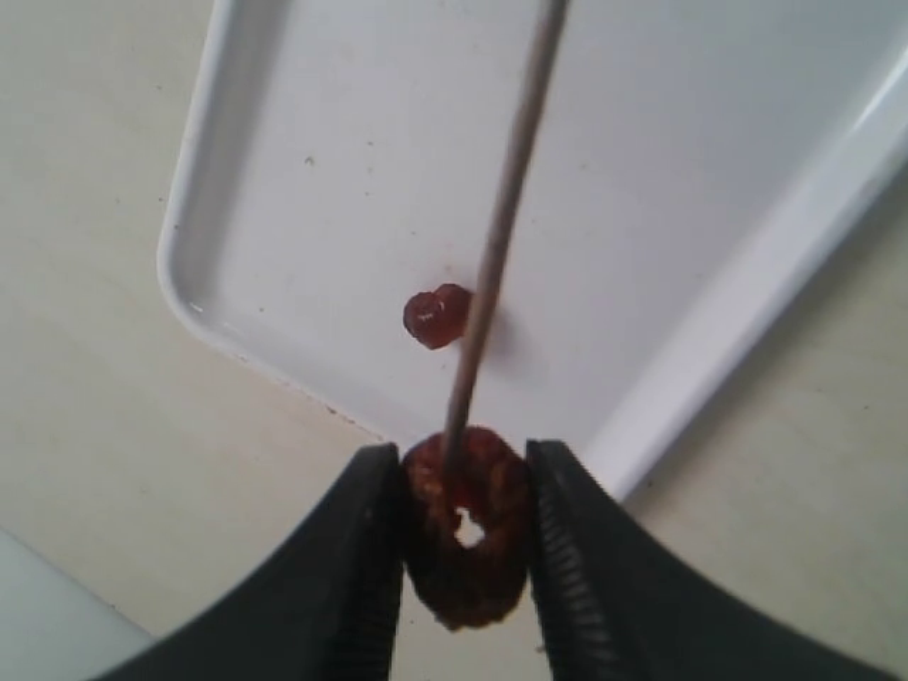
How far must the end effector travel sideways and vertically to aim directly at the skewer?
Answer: 1.6cm to the right; 2.3cm up
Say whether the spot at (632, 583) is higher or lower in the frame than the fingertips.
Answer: lower
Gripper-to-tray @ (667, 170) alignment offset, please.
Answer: 6.1cm to the right; 3.8cm up
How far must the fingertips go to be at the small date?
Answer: 11.1cm
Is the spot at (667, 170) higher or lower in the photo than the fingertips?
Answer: higher
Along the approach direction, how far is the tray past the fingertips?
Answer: 10.5cm
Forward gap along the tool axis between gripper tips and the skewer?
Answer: 11.5cm
